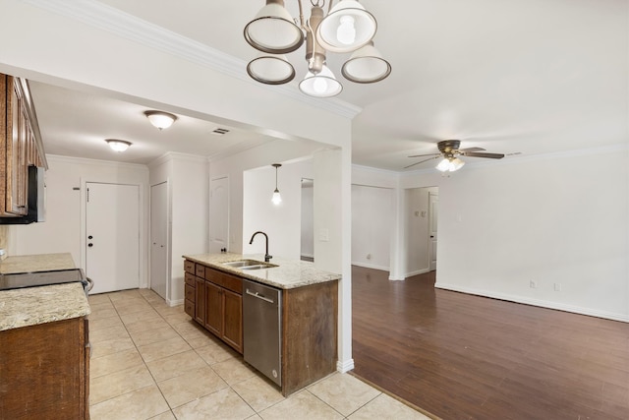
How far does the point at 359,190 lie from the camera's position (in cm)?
832

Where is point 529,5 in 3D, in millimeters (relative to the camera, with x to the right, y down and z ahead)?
(1033, -983, 1425)

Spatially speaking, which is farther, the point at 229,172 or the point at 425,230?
the point at 425,230

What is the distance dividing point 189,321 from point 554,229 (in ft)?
18.1

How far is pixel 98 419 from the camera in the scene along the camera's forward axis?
202 cm

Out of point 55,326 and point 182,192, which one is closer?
point 55,326

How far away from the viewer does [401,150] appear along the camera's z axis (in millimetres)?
4480

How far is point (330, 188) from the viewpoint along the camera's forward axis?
277cm

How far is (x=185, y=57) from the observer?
1758 millimetres

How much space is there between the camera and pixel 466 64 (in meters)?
1.97

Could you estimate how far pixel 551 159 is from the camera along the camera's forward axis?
459 centimetres

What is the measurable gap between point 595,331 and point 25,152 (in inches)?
234

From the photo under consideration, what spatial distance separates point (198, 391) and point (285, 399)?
2.32ft

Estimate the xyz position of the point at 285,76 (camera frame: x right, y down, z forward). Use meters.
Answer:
(-0.13, -0.58, 1.29)

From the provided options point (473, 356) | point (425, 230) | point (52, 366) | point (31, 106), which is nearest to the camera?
point (52, 366)

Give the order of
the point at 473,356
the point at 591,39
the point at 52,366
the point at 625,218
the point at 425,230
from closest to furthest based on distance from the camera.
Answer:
1. the point at 52,366
2. the point at 591,39
3. the point at 473,356
4. the point at 625,218
5. the point at 425,230

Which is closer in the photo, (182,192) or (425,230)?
(182,192)

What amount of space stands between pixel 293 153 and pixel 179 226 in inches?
97.7

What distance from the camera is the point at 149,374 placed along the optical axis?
2600 mm

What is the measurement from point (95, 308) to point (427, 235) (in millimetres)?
6865

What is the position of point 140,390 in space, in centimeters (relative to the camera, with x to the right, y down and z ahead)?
(-139, 143, 236)

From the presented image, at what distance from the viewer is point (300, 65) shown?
198cm

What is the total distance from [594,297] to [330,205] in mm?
4325
